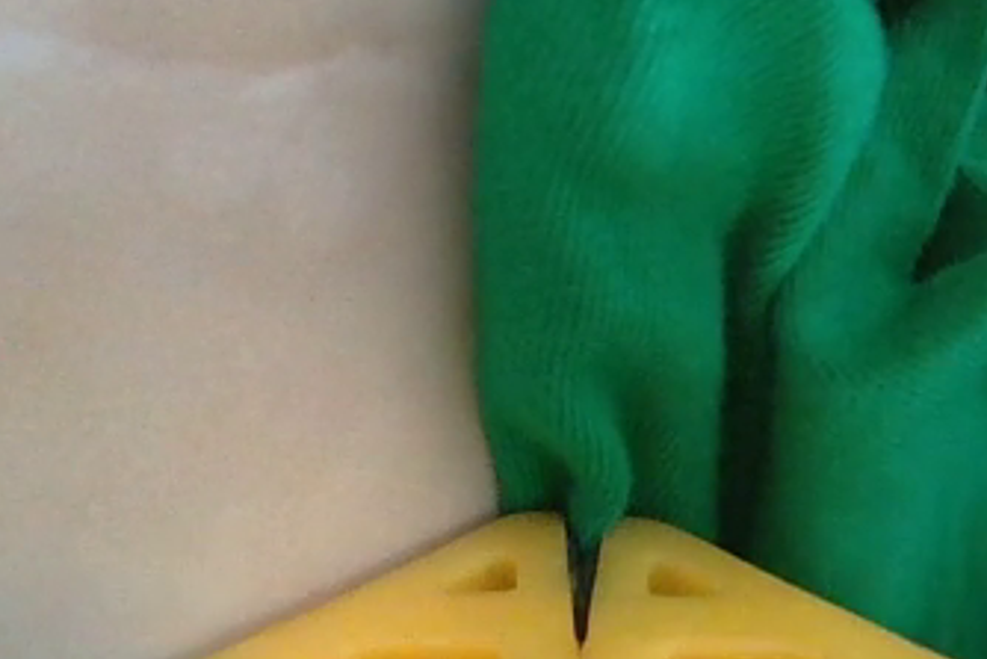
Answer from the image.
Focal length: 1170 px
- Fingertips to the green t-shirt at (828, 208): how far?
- 4 centimeters.
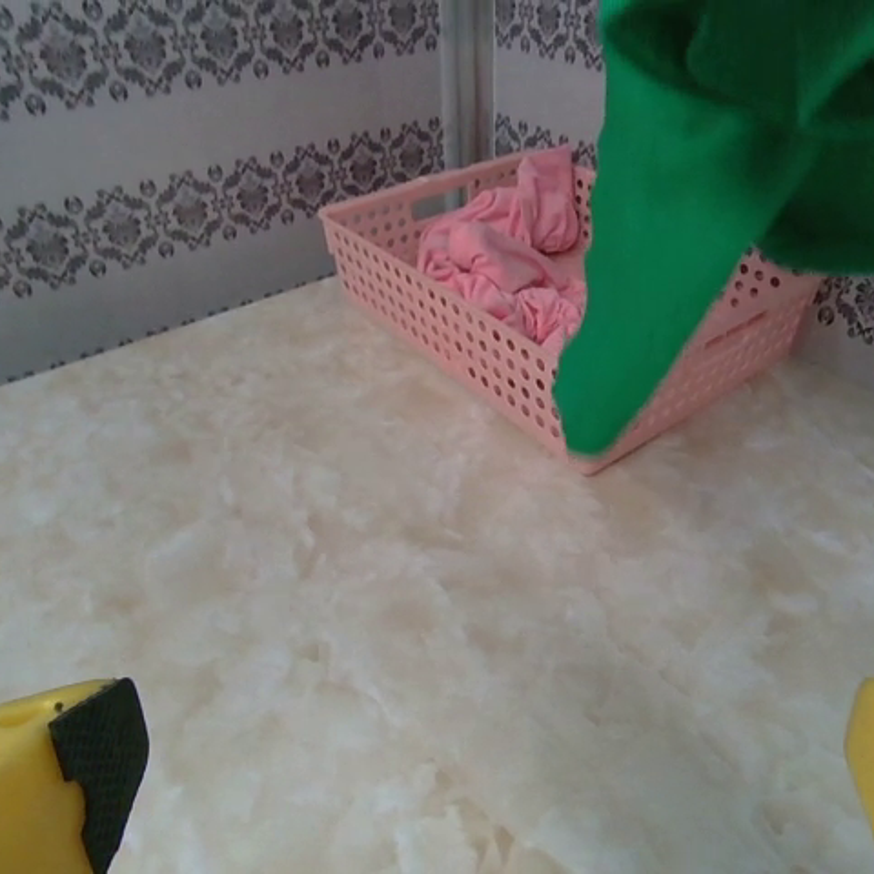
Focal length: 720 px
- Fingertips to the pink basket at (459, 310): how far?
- 43 centimeters.
